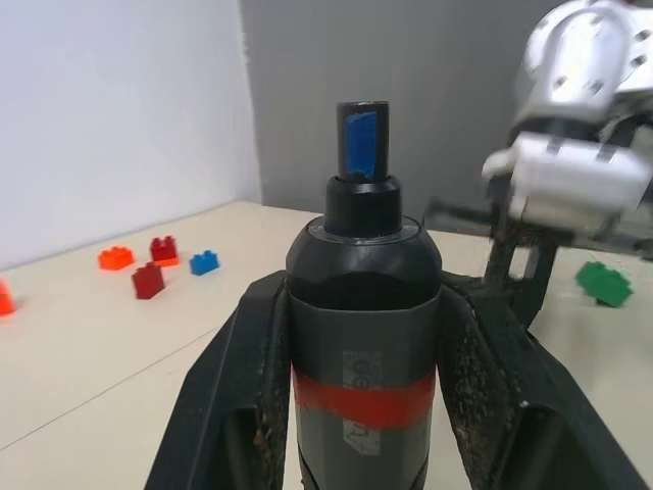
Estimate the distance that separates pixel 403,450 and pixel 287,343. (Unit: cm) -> Approximately 3 cm
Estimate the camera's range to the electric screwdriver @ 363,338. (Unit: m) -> Approximately 0.08 m
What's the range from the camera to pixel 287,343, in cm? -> Approximately 8 cm
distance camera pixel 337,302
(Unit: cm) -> Approximately 8 cm
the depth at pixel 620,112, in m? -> Approximately 0.21 m
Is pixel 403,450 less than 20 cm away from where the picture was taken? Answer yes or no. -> Yes
